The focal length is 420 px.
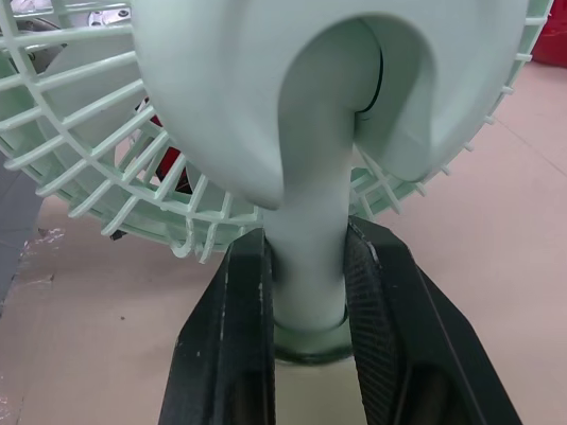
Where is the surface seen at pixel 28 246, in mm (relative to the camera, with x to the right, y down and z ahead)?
(-169, 23, 271)

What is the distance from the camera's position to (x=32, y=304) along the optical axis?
236 millimetres

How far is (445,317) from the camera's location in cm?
6.5

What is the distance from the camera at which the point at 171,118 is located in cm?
5.6

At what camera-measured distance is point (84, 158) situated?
0.08 meters

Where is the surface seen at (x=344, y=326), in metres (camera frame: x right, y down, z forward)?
(0.015, 0.028, 0.102)

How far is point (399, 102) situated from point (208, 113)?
0.091ft

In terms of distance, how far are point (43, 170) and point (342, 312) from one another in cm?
7.2

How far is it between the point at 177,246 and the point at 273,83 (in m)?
0.06

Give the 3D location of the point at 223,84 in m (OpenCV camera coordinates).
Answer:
(-0.008, -0.016, 0.052)

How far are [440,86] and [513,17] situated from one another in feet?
0.05

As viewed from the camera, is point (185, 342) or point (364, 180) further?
point (364, 180)

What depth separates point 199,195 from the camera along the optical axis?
94mm

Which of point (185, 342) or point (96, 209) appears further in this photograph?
point (96, 209)

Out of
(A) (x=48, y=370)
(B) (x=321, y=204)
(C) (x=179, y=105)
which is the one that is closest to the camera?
(C) (x=179, y=105)

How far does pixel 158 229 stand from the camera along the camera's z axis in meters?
0.10

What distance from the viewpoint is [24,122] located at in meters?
0.07

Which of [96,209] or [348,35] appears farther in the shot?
[96,209]

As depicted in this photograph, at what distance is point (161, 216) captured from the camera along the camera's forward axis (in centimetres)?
9.7

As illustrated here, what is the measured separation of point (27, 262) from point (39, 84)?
228 mm

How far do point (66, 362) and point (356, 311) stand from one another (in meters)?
0.19

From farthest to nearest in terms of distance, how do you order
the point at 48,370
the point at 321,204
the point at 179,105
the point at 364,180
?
the point at 48,370 → the point at 364,180 → the point at 321,204 → the point at 179,105

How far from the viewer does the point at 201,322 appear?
0.07 m
